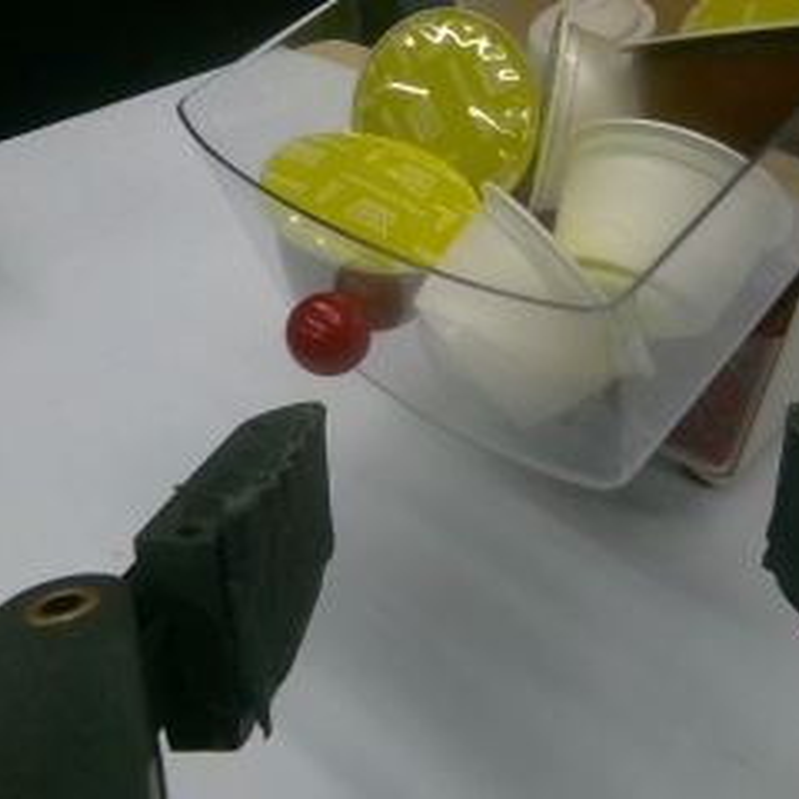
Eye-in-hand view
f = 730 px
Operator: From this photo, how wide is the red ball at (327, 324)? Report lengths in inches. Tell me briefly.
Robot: The real-world width of the red ball at (327, 324) is close to 0.7 in.
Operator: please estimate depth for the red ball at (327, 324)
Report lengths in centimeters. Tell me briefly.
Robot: The depth of the red ball at (327, 324) is 14.5 cm.
